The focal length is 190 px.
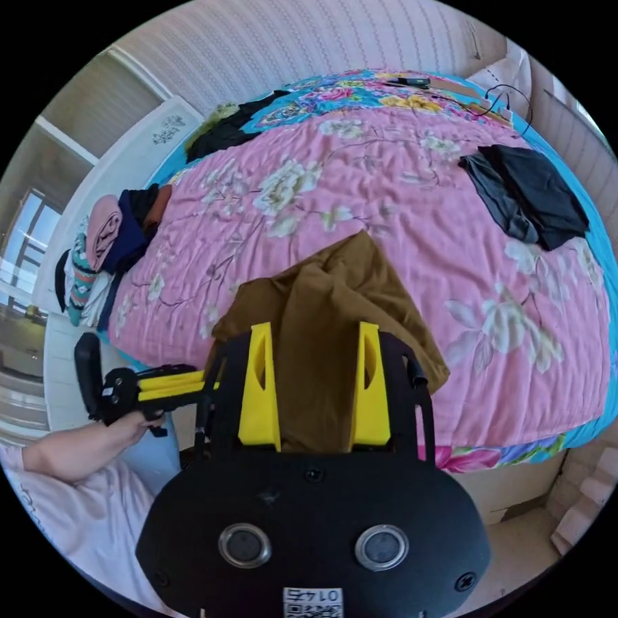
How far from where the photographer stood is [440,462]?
0.199 m

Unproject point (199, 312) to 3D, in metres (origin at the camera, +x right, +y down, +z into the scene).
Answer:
(-0.262, 0.004, 0.417)

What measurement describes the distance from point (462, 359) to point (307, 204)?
1.370ft

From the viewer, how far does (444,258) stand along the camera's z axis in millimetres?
262

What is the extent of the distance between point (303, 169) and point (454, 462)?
72.3cm

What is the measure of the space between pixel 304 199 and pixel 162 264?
531mm

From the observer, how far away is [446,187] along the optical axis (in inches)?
11.74

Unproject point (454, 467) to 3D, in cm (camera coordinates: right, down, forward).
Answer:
(24.0, 25.4, 18.7)

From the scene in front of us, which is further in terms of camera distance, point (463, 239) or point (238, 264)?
point (238, 264)

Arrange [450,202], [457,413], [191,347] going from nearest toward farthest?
1. [457,413]
2. [450,202]
3. [191,347]

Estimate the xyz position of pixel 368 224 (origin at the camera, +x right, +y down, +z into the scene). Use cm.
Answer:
(10.8, -15.7, 32.6)

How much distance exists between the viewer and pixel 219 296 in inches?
16.14

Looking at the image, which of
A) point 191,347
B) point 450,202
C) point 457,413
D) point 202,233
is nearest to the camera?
point 457,413

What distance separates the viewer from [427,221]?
0.288 m

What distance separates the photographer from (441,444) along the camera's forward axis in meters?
0.204

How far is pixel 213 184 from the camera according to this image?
599 millimetres

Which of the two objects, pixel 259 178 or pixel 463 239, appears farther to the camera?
pixel 259 178

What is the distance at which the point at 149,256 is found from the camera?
62.8 centimetres

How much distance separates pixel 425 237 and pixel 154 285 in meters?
0.769

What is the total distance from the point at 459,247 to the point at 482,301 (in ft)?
0.321

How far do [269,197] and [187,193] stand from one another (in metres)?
0.518

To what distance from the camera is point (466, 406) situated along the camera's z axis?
0.653ft
